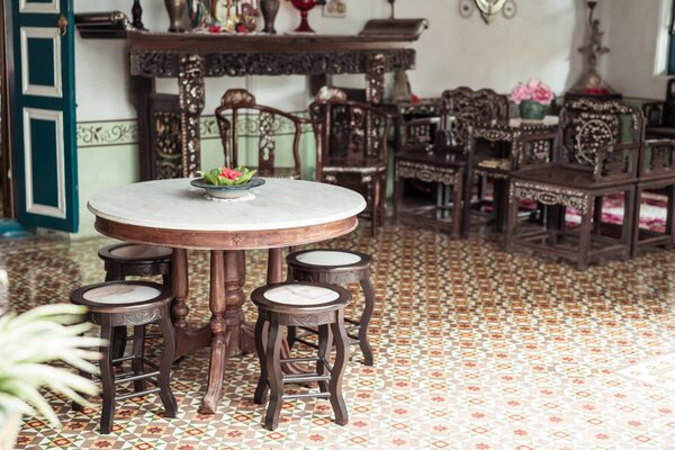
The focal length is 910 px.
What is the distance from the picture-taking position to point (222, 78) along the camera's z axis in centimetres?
781

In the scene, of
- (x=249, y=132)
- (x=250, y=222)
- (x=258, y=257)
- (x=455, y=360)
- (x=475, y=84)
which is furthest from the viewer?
(x=475, y=84)

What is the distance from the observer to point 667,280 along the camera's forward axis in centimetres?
630

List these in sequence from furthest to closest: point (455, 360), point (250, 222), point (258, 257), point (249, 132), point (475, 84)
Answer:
point (475, 84) → point (249, 132) → point (258, 257) → point (455, 360) → point (250, 222)

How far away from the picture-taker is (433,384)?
4324 mm

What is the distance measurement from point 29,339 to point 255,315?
11.8 ft

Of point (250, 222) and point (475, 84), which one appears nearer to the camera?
point (250, 222)

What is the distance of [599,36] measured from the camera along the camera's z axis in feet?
35.8

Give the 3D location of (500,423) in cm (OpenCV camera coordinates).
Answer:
(70, 85, 389)

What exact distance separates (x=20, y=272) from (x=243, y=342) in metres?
2.28

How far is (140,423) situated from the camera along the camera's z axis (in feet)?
12.6

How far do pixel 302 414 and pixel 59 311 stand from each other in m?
2.23

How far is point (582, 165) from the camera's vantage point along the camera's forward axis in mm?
6918

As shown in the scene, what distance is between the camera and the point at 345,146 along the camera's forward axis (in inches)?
322

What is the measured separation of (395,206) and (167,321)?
4299 millimetres

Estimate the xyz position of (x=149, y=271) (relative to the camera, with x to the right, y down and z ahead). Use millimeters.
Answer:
(-915, 227, 4398)

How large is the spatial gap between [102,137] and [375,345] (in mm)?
3435

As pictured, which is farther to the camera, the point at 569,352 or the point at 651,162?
the point at 651,162

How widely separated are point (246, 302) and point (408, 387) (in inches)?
64.5

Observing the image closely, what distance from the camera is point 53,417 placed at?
1.82 m

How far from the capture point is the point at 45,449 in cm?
360

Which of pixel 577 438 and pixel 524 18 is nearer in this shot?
pixel 577 438

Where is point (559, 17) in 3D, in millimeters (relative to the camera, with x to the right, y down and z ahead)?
(2595, -2424, 10578)
